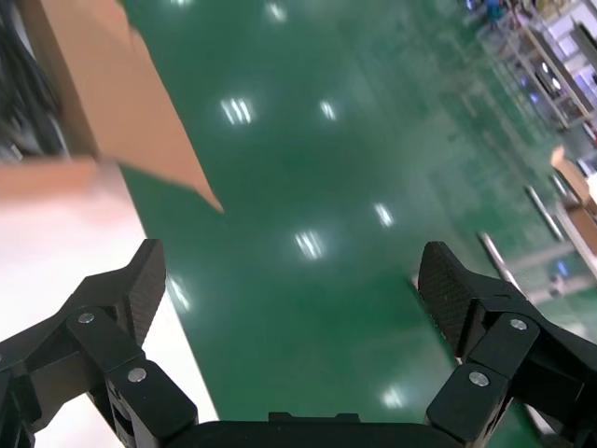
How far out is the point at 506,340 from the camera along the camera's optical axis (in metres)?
0.096

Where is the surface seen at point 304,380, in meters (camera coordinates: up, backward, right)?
(-0.489, -1.269, 0.016)

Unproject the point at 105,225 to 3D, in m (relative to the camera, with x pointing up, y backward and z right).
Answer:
(-0.001, -0.394, -0.193)

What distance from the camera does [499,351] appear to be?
0.092 meters

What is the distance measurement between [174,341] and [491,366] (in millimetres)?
353

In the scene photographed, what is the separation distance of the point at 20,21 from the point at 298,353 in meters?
1.135

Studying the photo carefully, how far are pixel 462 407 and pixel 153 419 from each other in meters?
0.056

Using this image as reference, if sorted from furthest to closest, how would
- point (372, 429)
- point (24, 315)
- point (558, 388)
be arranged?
point (24, 315) → point (558, 388) → point (372, 429)

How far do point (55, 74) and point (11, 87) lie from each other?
0.041 m

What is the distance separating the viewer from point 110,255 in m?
0.384

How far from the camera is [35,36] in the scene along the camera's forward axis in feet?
1.270

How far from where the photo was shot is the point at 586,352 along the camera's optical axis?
9.6 cm

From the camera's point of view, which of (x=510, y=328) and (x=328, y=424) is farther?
(x=510, y=328)

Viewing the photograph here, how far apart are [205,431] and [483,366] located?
0.192 ft

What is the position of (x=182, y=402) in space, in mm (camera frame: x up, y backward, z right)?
(-33, -73, -22)

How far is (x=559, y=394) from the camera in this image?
96mm

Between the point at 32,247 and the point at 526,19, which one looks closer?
the point at 32,247

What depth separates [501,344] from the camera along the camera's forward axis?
3.72 inches

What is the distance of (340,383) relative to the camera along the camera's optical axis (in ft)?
4.396

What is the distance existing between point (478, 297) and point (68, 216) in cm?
37.8

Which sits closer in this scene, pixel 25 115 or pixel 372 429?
pixel 372 429

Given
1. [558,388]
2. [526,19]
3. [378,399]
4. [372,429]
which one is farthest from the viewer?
[526,19]

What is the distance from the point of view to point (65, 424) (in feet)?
1.033
